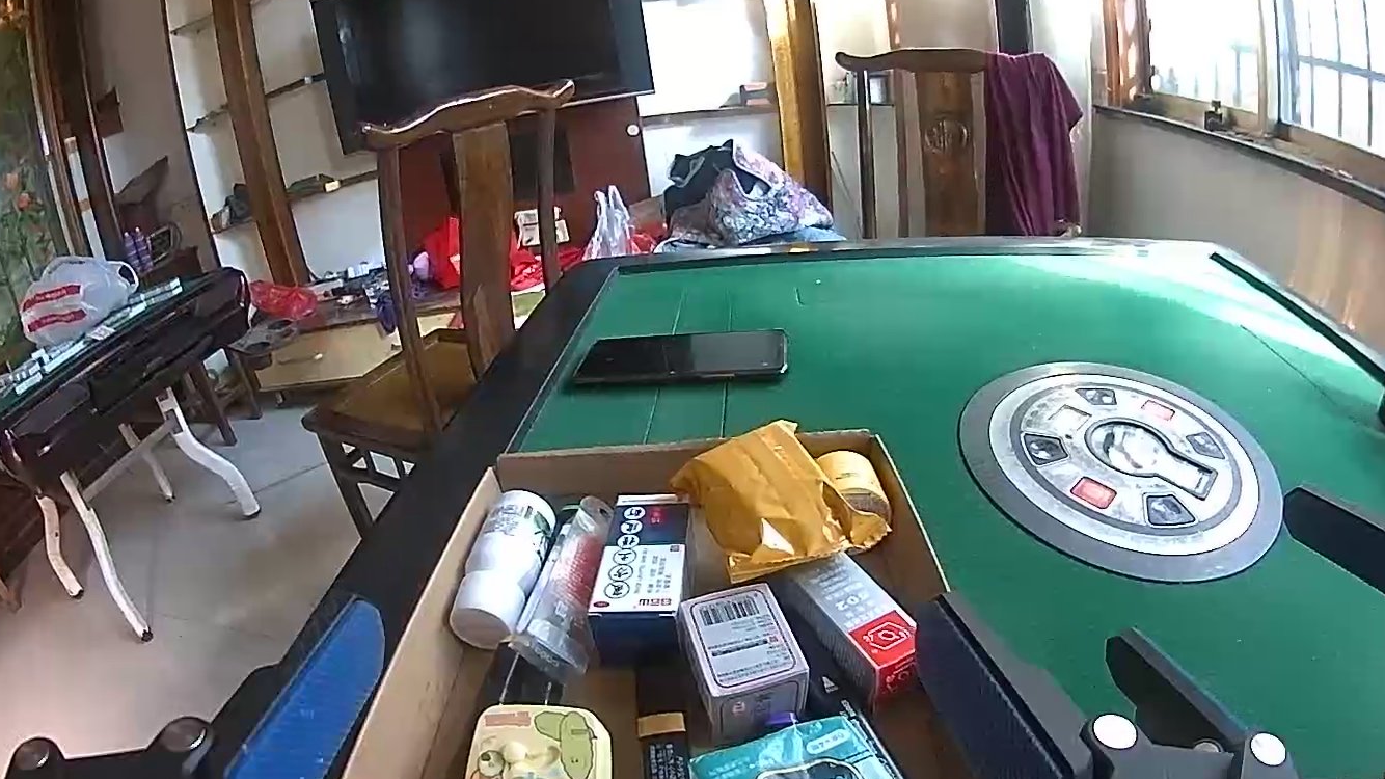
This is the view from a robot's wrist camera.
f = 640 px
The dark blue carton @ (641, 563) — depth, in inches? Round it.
10 in
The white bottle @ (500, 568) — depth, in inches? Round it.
10 in
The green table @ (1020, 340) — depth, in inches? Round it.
18 in
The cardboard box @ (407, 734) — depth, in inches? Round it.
8 in
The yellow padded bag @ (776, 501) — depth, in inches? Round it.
9 in
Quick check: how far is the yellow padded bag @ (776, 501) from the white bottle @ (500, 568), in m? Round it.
0.12 m
